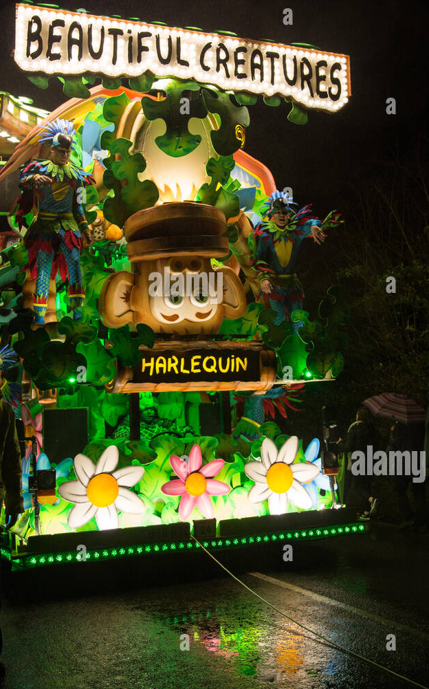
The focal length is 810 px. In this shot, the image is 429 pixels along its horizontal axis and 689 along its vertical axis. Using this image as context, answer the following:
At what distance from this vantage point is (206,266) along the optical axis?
29.5 feet

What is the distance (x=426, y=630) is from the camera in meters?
6.27

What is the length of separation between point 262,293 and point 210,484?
8.17 ft

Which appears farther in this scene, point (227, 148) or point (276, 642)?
point (227, 148)

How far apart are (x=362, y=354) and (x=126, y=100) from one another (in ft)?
30.7

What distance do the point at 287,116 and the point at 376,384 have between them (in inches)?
307

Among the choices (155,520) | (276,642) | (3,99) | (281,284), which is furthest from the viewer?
(3,99)

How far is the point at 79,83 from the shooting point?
8.73 metres

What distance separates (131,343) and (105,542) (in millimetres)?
1967

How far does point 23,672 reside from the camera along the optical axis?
535 cm

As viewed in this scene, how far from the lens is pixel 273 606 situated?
277 inches

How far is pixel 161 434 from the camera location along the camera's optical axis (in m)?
9.28

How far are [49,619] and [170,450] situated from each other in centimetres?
235

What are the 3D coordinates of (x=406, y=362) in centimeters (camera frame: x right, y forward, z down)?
(356, 1526, 33)

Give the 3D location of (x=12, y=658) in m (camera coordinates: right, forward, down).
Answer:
(-1.41, 5.70, 2.18)

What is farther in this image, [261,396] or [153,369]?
[261,396]

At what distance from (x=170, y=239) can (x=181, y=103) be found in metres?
1.71

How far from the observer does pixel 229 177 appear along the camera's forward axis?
30.9 ft

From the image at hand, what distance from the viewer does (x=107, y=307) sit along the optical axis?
8.63 metres

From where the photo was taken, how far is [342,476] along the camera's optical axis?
32.7 ft

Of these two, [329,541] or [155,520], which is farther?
[329,541]

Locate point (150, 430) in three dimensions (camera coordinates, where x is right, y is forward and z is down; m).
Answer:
(-0.82, 10.39, 1.10)

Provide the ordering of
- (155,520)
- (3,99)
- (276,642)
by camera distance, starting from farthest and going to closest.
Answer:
(3,99)
(155,520)
(276,642)
